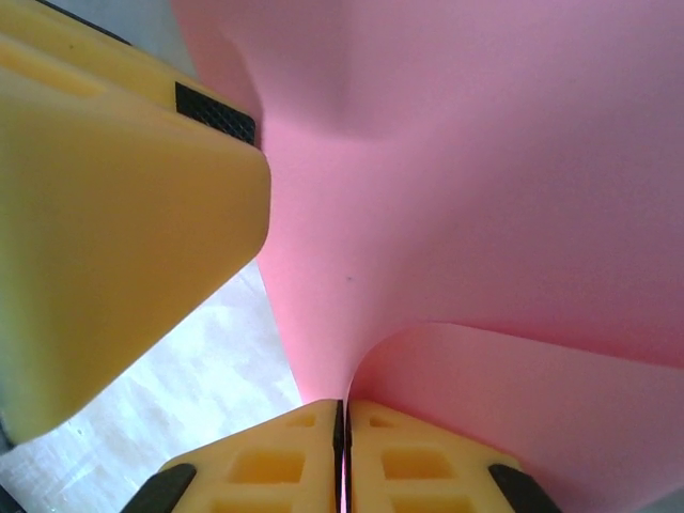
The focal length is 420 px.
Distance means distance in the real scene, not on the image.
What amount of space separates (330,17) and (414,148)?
0.026 meters

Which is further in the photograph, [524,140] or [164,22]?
[164,22]

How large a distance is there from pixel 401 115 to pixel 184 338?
0.096 metres

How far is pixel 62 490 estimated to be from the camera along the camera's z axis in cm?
27.8

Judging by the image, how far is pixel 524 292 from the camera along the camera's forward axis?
2.60 inches

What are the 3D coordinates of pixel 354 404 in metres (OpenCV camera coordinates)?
(0.002, 0.029, 0.084)

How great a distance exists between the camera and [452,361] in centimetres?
7.6

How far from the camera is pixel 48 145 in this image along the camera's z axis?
0.032 metres

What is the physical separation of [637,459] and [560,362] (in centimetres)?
1.7

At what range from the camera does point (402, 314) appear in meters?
0.080

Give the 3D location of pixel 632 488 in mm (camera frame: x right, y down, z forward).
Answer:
(44, 35, 64)

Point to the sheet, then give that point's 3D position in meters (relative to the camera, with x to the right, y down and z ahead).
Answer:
(481, 160), at (0.021, -0.015, 0.063)

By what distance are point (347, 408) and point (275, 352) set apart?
30 mm

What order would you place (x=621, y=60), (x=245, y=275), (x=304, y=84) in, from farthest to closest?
(x=245, y=275) → (x=304, y=84) → (x=621, y=60)

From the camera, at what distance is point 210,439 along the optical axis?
0.140 m

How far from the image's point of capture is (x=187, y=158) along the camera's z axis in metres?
0.044

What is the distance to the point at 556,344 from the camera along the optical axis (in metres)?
0.065

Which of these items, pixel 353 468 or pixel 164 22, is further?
pixel 164 22
